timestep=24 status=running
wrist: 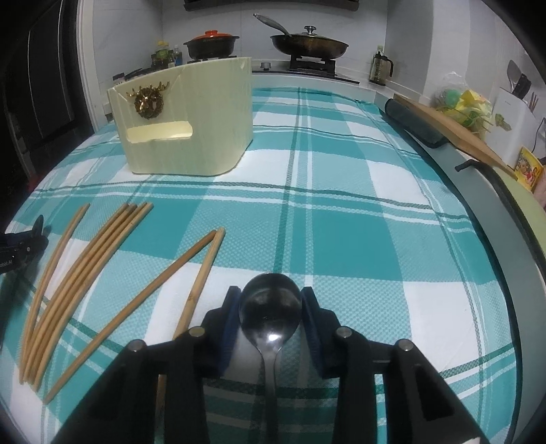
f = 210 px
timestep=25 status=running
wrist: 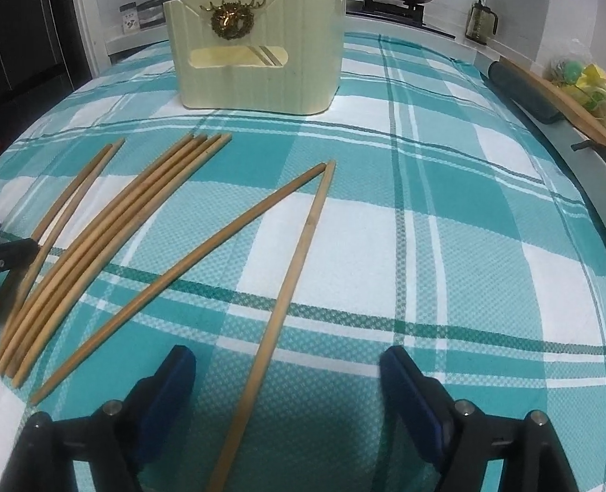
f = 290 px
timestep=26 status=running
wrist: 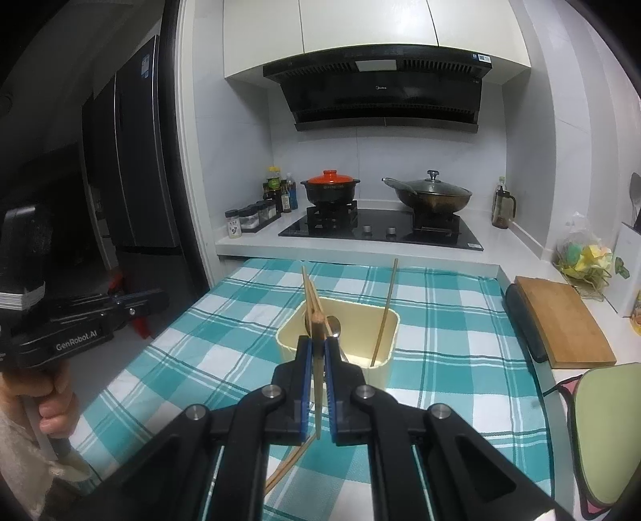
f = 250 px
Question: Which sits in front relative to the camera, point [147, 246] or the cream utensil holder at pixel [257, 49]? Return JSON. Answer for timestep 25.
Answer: {"value": "point [147, 246]"}

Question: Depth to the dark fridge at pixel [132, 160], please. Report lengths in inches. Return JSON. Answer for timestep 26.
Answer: {"value_in": 32.3}

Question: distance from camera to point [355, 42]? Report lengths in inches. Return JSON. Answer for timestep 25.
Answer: {"value_in": 19.5}

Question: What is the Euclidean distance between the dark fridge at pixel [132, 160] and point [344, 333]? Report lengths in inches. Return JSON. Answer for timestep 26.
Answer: {"value_in": 46.9}

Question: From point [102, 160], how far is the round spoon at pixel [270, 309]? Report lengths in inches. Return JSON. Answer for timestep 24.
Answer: {"value_in": 15.2}

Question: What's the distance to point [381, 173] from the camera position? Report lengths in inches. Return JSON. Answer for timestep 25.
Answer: {"value_in": 7.6}

